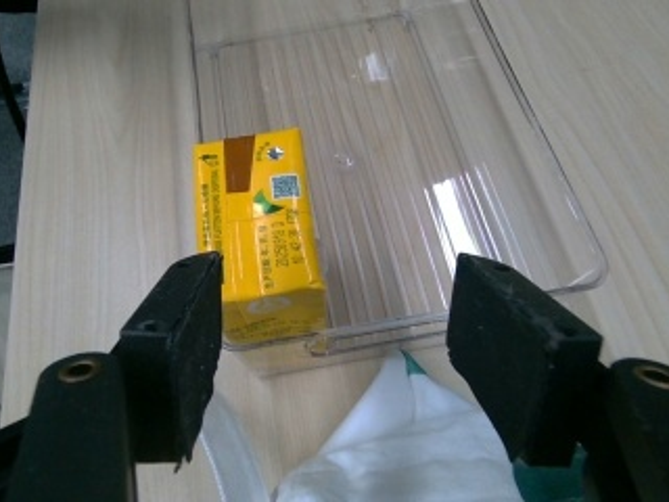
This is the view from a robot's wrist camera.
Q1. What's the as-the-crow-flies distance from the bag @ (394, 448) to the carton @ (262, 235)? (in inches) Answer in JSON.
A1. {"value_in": 4.1}

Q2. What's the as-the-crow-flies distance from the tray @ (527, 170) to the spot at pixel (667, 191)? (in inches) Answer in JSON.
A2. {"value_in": 3.2}

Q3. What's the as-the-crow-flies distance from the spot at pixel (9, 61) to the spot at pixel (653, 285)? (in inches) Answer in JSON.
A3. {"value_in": 59.4}

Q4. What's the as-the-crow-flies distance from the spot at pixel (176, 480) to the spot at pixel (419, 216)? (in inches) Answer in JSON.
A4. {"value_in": 7.7}

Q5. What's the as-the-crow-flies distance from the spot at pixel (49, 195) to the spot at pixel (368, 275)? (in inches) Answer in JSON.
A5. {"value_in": 8.5}

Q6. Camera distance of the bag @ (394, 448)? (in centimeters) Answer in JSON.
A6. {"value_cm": 18.7}

